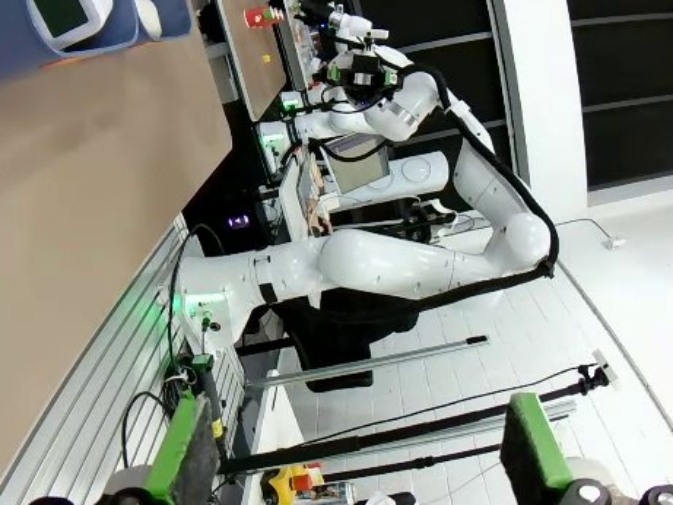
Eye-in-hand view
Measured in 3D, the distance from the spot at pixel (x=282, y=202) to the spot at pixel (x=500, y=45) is 2.7 m.
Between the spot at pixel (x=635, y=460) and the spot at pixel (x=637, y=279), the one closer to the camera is the spot at pixel (x=635, y=460).
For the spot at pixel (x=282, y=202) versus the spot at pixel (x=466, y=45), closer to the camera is the spot at pixel (x=282, y=202).
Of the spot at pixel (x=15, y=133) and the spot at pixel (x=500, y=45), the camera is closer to the spot at pixel (x=15, y=133).
